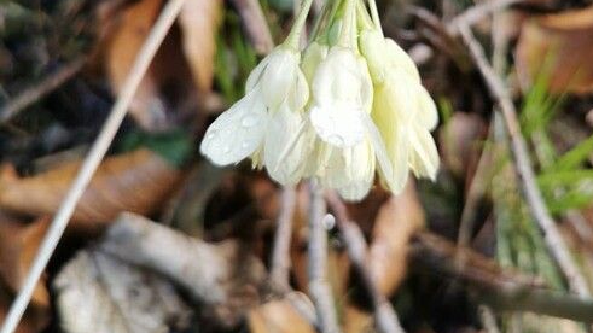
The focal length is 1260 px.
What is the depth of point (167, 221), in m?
0.232
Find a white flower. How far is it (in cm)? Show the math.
Pixel: (400, 111)
Opposite edges: (378, 31), (418, 176)
Size in pixels = √((418 − 378)² + (176 − 31)²) = 150 px
Physical size ≈ 2.1 cm
Distance from the camera = focal length × physical size ÷ size in pixels = 1260 × 2.1 ÷ 150 = 17.6 cm
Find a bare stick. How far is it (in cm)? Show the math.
Pixel: (525, 168)
Opposite edges: (463, 25), (581, 296)
Size in pixels = √((581 − 463)² + (296 − 25)²) = 296 px
Physical size ≈ 5.3 cm
Distance from the camera = focal length × physical size ÷ size in pixels = 1260 × 5.3 ÷ 296 = 22.6 cm
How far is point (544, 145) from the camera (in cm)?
24.3
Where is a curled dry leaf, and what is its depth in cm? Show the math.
Pixel: (191, 264)
Opposite edges: (110, 227), (259, 297)
Size in pixels = √((259 − 110)² + (297 − 227)²) = 165 px
Physical size ≈ 3.0 cm
Distance from the camera = focal length × physical size ÷ size in pixels = 1260 × 3.0 ÷ 165 = 22.9 cm
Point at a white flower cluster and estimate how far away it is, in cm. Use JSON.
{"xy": [335, 94], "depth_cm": 16.6}
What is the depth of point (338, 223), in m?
0.228
